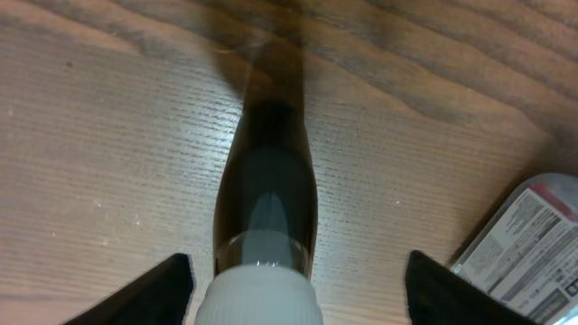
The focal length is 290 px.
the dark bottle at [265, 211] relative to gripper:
left: 6 mm, up: 25 mm, back: 5 mm
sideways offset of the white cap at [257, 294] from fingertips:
left: 6 mm
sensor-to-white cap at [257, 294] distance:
60 mm
